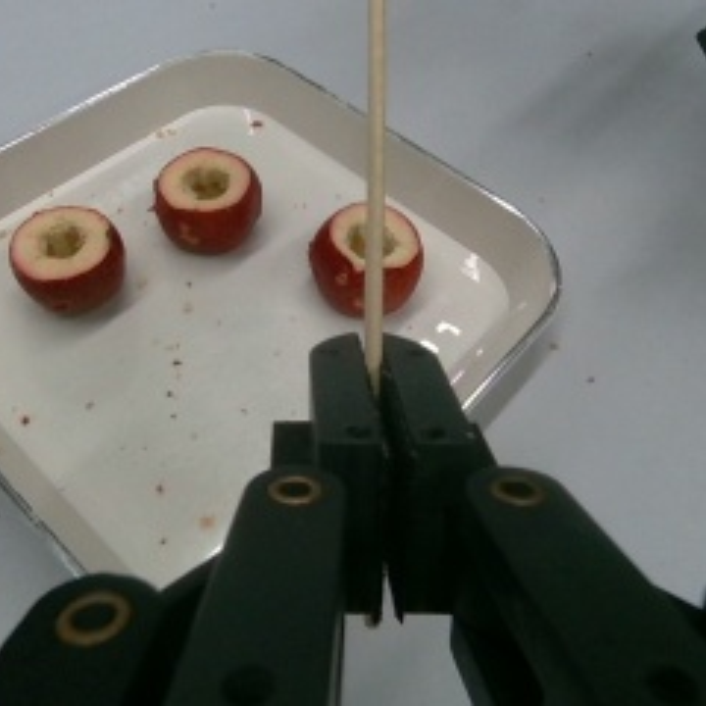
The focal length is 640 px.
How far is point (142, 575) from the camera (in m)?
0.14
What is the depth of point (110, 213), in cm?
19.7
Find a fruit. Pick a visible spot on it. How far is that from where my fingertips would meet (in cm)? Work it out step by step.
Where the fingertips would meet: at (355, 395), depth ≈ 11.4 cm
Fruit: at (207, 186), depth ≈ 19.0 cm
Ahead = object depth − fingertip depth = 19.0 − 11.4 = 7.6 cm
Right of the fingertips ≈ -3.7 cm
Down from the fingertips ≈ -5.7 cm
Total distance = √(ahead² + right² + down²) = √(7.6² + (-3.7)² + (-5.7)²) = 10.2 cm
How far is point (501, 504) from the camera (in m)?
0.07
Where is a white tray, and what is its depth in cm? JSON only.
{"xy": [110, 404], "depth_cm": 16.2}
